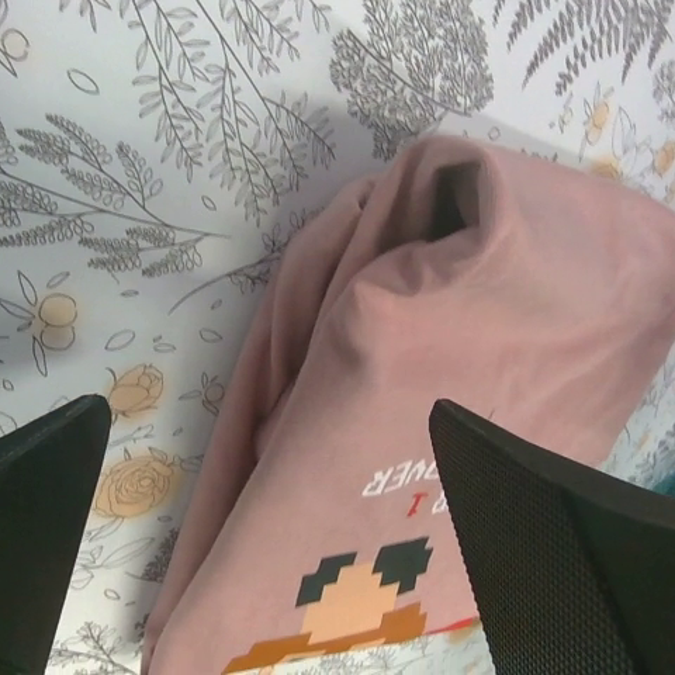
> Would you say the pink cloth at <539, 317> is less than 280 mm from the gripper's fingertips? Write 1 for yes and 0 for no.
1
